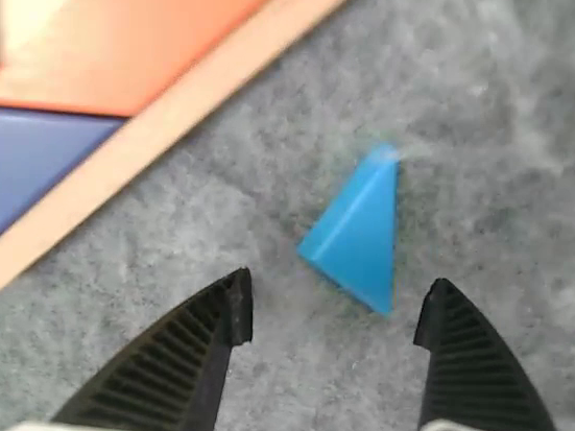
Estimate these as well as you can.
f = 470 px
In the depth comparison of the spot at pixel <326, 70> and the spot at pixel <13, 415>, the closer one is the spot at pixel <326, 70>.
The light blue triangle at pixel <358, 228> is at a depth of 116 mm.
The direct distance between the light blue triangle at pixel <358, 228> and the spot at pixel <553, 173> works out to 54 mm.
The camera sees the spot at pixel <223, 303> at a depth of 112 mm.
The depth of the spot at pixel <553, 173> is 123 mm.
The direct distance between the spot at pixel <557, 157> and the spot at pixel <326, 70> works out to 64 mm.
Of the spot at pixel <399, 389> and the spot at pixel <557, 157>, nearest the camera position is the spot at pixel <557, 157>.
